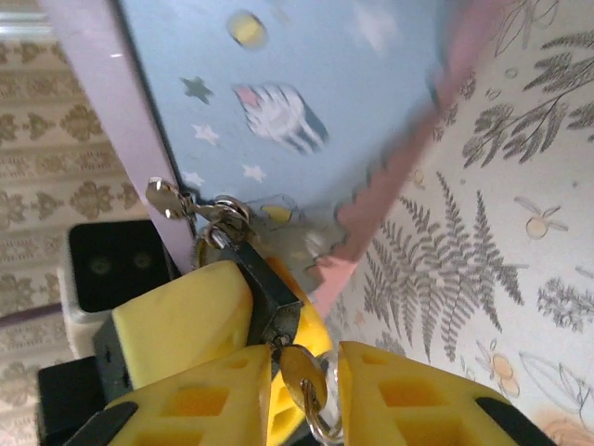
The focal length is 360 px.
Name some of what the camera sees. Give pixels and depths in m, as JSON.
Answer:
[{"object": "padlock", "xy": [267, 299], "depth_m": 0.089}, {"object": "key", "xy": [299, 373], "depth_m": 0.090}]

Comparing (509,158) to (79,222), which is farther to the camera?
(79,222)

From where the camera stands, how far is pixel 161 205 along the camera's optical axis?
109mm

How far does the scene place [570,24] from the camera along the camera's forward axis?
11.2 centimetres

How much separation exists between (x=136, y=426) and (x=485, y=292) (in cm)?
15.2

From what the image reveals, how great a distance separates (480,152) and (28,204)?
0.704 m

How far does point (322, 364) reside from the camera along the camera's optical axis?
0.118m

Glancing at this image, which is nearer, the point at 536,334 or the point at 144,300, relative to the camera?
the point at 144,300

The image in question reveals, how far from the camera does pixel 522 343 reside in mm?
146

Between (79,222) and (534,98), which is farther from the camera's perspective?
(79,222)

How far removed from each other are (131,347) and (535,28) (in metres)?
0.160

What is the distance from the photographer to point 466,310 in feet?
0.580

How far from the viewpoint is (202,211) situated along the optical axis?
110 mm

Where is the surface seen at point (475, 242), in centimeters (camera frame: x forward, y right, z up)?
(16.4, 8.0, -0.9)

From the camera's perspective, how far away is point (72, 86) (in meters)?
0.649

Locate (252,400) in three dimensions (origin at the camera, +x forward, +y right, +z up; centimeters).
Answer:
(6.7, -0.9, -3.3)

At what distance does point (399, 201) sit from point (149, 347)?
0.552 ft

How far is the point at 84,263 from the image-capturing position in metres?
0.156
